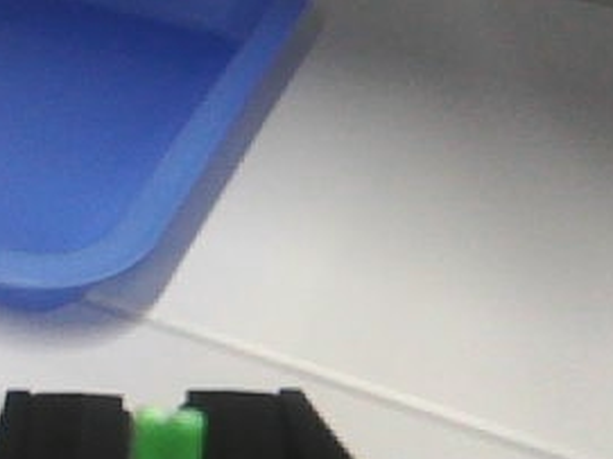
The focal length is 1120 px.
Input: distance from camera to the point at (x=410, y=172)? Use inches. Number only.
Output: 17.2
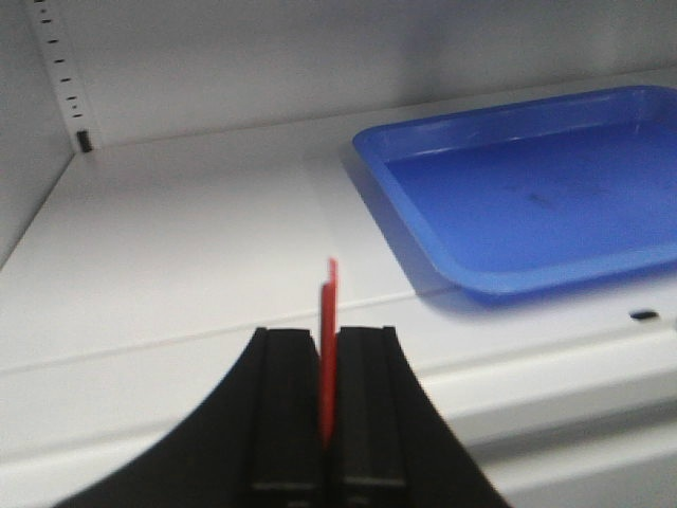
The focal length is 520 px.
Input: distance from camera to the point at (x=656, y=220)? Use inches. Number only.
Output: 14.6
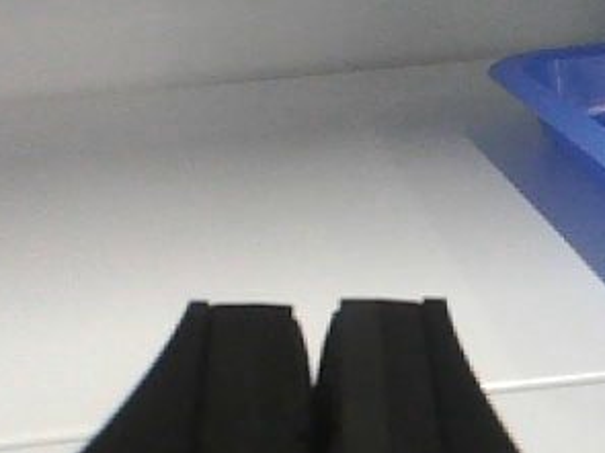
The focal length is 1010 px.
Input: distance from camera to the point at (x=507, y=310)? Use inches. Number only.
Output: 11.0
